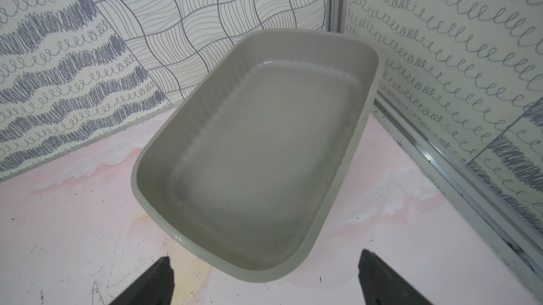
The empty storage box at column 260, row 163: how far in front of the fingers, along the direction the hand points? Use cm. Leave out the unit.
20.2
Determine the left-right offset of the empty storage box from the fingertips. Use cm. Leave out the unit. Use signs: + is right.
-0.8
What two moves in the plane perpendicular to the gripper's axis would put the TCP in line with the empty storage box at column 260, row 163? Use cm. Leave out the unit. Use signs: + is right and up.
-0.8, -6.2
